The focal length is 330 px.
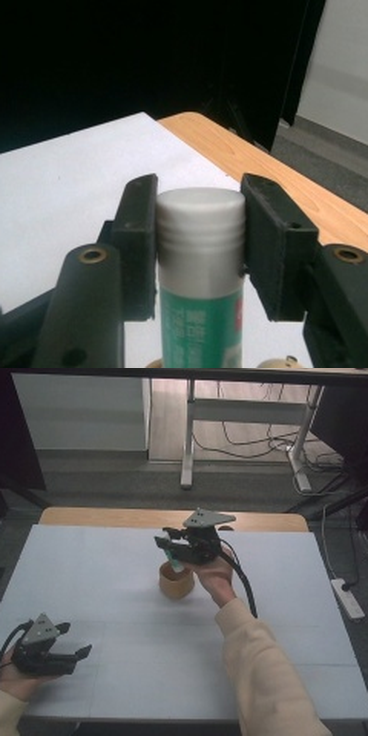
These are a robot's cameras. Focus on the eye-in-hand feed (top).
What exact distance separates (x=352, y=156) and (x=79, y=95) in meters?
1.38

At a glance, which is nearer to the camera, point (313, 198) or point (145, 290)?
point (145, 290)

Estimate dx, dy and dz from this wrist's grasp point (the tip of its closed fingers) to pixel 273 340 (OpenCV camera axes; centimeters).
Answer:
(6.0, 10.6, 12.7)

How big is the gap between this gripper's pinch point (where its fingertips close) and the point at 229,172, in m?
0.33

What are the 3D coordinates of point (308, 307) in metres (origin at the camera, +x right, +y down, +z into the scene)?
(0.027, 0.027, 0.073)

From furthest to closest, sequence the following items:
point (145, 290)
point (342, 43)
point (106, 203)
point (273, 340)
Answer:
point (342, 43)
point (106, 203)
point (273, 340)
point (145, 290)

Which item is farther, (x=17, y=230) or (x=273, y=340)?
(x=17, y=230)

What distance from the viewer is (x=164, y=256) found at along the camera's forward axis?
0.293 ft

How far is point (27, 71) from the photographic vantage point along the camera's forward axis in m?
0.66

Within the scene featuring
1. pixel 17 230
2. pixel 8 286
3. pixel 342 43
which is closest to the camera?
pixel 8 286

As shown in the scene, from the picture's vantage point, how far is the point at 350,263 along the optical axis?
6.7 cm

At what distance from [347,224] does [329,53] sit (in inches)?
58.57

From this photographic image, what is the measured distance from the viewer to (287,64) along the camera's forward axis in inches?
45.62

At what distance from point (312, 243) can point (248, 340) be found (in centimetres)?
19.5

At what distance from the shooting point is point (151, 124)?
1.622ft

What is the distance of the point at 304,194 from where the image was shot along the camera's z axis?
405mm

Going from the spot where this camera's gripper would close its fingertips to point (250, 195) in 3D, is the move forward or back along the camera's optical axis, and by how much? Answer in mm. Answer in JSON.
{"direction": "back", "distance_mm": 22}

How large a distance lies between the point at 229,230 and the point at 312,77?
1.83m

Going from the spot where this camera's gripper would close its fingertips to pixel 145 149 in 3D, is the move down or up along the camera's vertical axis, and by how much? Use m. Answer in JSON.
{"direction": "up", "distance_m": 0.052}

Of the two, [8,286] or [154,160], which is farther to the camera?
[154,160]

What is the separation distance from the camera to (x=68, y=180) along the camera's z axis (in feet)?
1.25

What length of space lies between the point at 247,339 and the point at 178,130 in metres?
0.34

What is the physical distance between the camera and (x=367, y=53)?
1465 mm

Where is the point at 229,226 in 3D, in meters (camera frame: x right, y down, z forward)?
(0.012, 0.011, 0.088)

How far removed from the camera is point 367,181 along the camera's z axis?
5.154ft

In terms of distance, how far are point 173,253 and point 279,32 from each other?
1178mm

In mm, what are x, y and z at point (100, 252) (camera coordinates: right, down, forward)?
(-18, 14, 69)
